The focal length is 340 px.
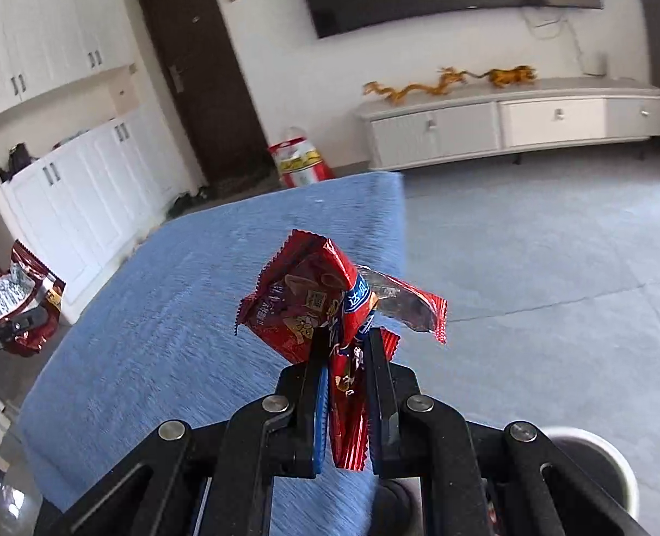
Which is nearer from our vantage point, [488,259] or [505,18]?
[488,259]

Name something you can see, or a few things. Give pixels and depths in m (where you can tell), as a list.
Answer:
- red snack wrapper [307, 306]: 0.114 m
- white bin [606, 469]

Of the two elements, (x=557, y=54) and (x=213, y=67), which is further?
(x=213, y=67)

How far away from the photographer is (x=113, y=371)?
0.37m

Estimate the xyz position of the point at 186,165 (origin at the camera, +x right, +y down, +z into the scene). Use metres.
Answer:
(-1.227, -0.849, 2.566)

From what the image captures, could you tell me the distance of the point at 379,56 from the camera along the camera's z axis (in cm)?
141.8

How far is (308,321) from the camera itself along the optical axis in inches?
4.50

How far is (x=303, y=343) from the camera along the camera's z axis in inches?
4.54

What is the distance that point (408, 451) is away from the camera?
66mm

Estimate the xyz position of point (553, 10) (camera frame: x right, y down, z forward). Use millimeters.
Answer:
(1129, -1308, 1030)

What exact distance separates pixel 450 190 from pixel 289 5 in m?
1.26

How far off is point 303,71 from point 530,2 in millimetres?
1265

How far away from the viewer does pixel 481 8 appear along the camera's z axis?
1.13 meters

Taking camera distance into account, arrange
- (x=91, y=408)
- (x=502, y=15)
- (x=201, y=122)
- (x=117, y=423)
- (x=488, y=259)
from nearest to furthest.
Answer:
(x=117, y=423) < (x=91, y=408) < (x=488, y=259) < (x=502, y=15) < (x=201, y=122)

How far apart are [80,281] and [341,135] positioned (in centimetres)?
182.2

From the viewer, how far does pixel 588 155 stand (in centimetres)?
131.0

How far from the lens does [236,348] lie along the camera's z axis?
34.3cm

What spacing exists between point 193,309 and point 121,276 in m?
0.32
